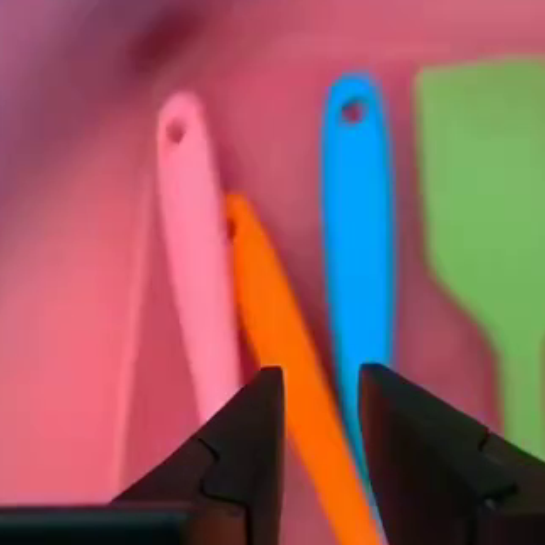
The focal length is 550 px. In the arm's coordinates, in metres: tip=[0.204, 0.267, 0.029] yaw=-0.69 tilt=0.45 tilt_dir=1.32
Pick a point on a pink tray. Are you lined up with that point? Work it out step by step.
Pink tray: pixel (43, 283)
Going straight down, the gripper lands at: (325, 374)
Error right in the picture ≈ -0.082 m
Error up in the picture ≈ 0.024 m
Picture right, in the arm's axes = (cos(yaw), sin(yaw)) = (cos(-0.69), sin(-0.69)) = (0.771, -0.637)
Picture up, in the arm's axes = (-sin(yaw), cos(yaw)) = (0.637, 0.771)
Move = error right · picture right + error up · picture up = -0.082 · (0.771, -0.637) + 0.024 · (0.637, 0.771) = (-0.048, 0.071) m
Goal = tip + move = (0.204, 0.267) + (-0.048, 0.071) = (0.156, 0.338) m
Length of the move = √((-0.048)² + 0.071²) = 0.086 m
Lined up (within 0.02 m)? 0.086 ≥ 0.02, so no
